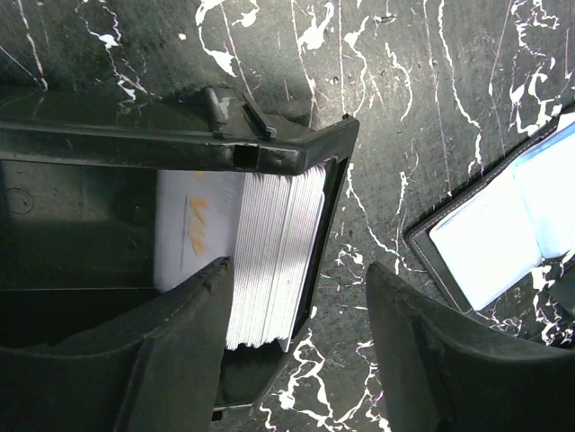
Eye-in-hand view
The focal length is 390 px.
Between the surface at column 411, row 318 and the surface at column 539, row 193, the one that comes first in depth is the surface at column 411, row 318.
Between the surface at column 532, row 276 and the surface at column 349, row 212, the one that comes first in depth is the surface at column 349, row 212.
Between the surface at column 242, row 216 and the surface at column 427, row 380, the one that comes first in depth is the surface at column 427, row 380.
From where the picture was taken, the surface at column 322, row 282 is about 24.4 cm away.
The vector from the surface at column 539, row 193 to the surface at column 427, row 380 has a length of 21.7 cm.
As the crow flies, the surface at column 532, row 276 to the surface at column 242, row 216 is 26.4 cm.
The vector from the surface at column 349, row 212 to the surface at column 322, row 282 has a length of 5.0 cm.
